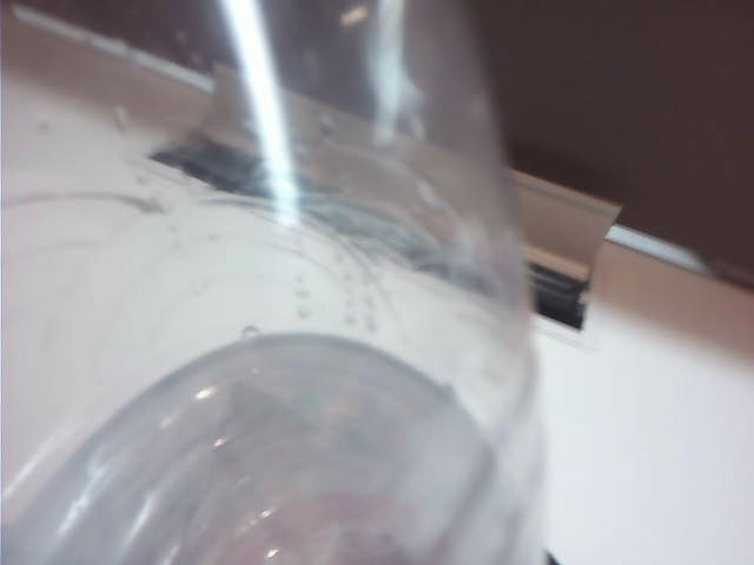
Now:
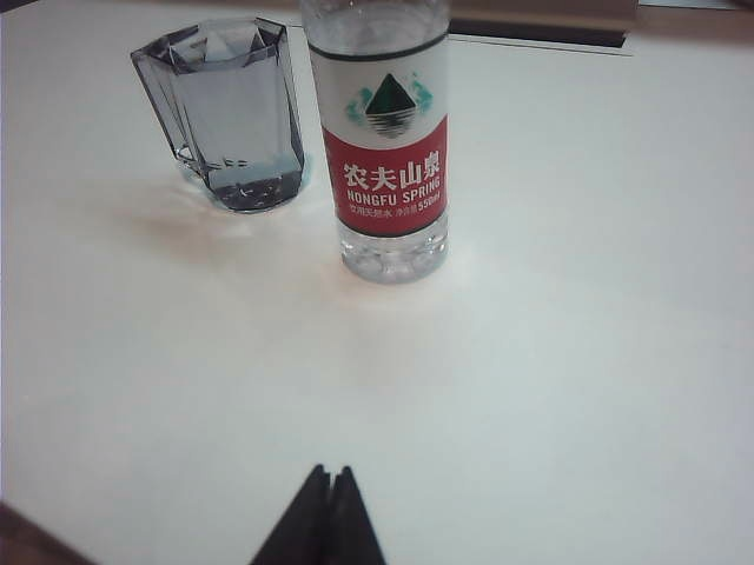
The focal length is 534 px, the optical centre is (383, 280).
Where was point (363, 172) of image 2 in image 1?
out of view
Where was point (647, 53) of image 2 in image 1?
[615, 353]
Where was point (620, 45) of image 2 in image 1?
[580, 321]
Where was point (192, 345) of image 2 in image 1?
out of view
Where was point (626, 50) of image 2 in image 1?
[588, 337]
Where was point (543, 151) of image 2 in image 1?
out of view
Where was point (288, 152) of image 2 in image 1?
out of view
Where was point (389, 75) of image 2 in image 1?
out of view
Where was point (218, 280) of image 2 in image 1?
out of view
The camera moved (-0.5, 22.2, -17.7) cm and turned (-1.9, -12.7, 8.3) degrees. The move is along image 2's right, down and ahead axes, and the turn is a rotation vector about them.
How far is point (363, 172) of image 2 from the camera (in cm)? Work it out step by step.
In image 1: out of view, so can't triangulate
Depth by eye ~ 24.9 cm
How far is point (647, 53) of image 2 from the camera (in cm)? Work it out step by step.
In image 1: (615, 353)
Lens distortion: small
With the camera's turn undone = (615, 353) rotated by (1.9, 12.7, -8.3) degrees = (781, 296)
Disparity in y = 296 - 53 = 243 px
Pixels from centre = 296 - 280 = 16 px
Depth = (focal length * move down - pixels from centre * move ahead) / disparity = (534 * 22.2 - 16 * (-17.7)) / 243 = (11854.8 - (-283.2)) / 243 = 12138 / 243 = 50.0 cm
